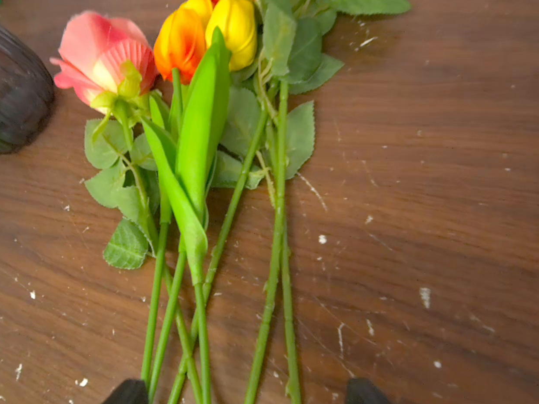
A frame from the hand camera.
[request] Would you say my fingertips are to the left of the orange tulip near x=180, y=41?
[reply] nope
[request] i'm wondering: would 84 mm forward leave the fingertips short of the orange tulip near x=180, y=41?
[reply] yep
